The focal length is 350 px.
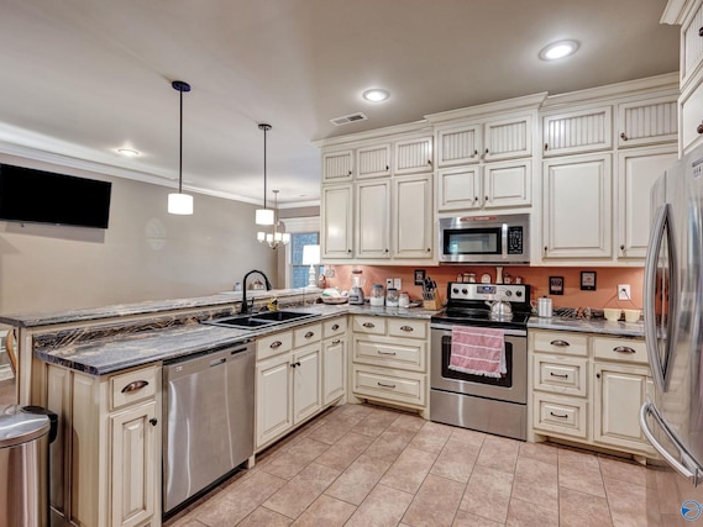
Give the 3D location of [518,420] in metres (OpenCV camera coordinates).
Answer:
(1.30, 1.21, 2.69)

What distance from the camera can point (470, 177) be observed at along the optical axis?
314 centimetres

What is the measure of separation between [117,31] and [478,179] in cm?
274

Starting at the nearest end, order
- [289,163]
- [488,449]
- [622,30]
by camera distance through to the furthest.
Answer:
[622,30]
[488,449]
[289,163]

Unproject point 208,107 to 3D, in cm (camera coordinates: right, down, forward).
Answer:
(-122, -133, 306)

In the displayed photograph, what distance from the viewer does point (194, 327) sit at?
2.48 m

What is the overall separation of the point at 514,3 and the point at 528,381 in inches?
96.8

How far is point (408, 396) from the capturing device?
3137 mm

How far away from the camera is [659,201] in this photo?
1448 millimetres

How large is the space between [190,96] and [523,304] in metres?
3.34

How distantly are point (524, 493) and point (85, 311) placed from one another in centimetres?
286

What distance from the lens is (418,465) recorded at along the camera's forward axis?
2379 mm

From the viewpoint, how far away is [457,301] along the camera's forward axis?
3460 millimetres

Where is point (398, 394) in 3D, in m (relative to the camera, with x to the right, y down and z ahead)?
(0.43, 1.19, 3.18)

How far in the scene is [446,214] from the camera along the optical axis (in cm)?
324

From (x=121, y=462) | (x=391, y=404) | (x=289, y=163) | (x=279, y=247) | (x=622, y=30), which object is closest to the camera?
(x=121, y=462)

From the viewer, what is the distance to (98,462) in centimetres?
158

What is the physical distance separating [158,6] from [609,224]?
10.7 feet

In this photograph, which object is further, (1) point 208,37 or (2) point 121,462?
(1) point 208,37

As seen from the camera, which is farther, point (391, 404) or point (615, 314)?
point (391, 404)

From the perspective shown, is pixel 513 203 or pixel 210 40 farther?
pixel 513 203

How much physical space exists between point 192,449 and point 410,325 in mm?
1879

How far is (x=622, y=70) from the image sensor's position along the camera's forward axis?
239cm
